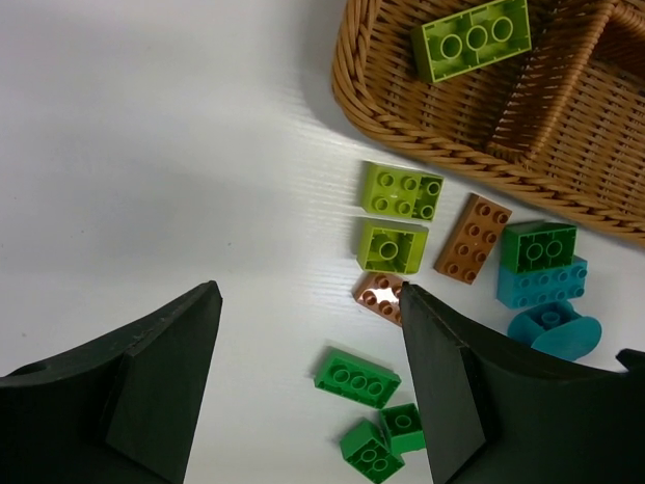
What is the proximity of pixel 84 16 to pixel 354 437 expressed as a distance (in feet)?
1.13

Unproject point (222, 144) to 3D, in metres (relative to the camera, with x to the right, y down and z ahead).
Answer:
(-0.062, -0.061, 0.254)

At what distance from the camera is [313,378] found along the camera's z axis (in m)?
0.32

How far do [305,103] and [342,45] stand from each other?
0.214 ft

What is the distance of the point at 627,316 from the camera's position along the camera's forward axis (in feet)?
1.17

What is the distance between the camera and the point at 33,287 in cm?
26.4

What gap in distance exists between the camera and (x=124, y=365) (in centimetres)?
8.0

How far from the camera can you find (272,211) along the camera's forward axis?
0.27m

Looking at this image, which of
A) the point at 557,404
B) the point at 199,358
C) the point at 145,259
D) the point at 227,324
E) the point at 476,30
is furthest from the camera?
the point at 227,324

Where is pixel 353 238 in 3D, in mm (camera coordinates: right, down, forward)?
(22, -3, 289)

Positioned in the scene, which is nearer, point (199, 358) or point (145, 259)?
point (199, 358)

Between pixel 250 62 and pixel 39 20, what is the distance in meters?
0.11

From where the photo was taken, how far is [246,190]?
26.6 centimetres

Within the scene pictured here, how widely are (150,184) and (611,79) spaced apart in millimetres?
318

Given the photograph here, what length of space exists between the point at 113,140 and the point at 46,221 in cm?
6.8

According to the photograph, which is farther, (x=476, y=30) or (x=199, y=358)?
(x=476, y=30)

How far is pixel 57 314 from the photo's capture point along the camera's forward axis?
273 millimetres

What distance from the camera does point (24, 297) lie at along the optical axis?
26.6 centimetres

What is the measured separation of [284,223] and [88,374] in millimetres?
212

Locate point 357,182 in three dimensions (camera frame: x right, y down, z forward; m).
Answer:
(0.024, -0.040, 0.276)

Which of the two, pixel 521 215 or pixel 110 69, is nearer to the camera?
pixel 110 69

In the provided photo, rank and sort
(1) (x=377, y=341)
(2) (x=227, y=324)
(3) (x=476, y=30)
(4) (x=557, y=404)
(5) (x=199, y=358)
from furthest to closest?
(1) (x=377, y=341) > (2) (x=227, y=324) > (3) (x=476, y=30) > (5) (x=199, y=358) > (4) (x=557, y=404)

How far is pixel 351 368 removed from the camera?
1.041 ft
